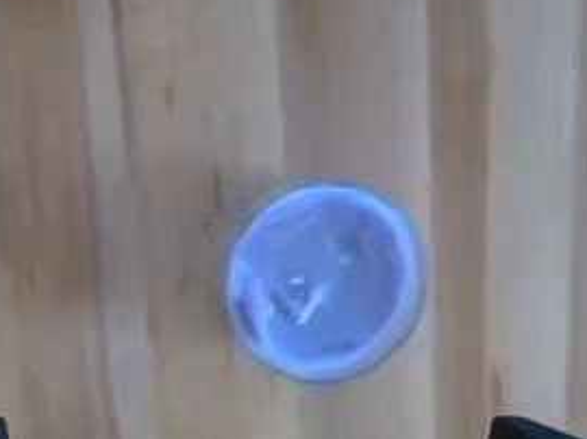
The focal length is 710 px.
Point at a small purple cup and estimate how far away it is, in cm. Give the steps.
Pixel: (329, 283)
Edges: (228, 313), (420, 250)
Apparent span = √((420 − 228)² + (313 − 250)²) = 202 px
Actual span ≈ 5.2 cm
Distance = focal length × actual span / apparent span = 710 × 5.2 / 202 = 18.3 cm
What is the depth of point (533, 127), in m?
0.210
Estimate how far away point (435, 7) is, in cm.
20.1
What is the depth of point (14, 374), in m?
0.219
